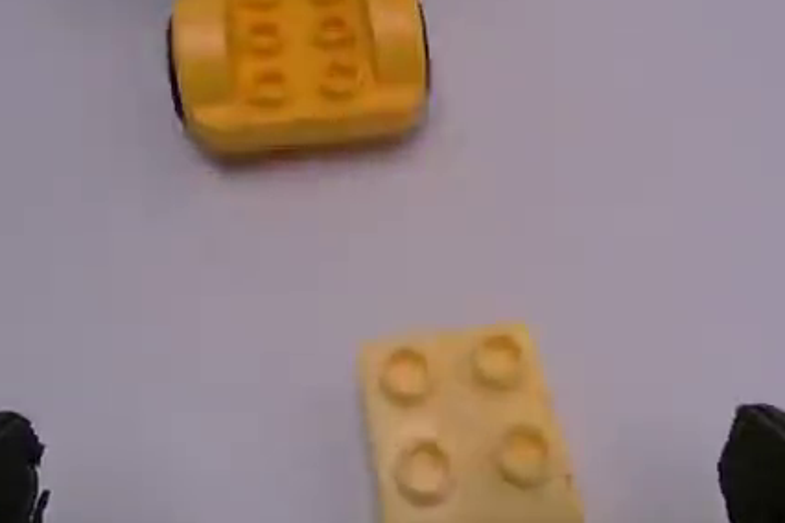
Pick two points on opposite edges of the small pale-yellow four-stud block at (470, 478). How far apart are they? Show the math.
Actual size ≈ 3.1 cm
Opposite edges: (377, 492), (571, 465)
Apparent size = √((571 − 377)² + (492 − 465)²) = 196 px
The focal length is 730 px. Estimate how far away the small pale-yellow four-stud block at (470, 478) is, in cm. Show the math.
Depth = focal length × actual size / apparent size = 730 × 3.1 / 196 = 11.5 cm
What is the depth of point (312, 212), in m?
0.170
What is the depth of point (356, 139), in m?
0.182
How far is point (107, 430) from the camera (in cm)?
14.0
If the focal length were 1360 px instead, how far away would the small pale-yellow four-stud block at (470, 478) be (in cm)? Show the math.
Depth = focal length × actual size / apparent size = 1360 × 3.1 / 196 = 21.5 cm
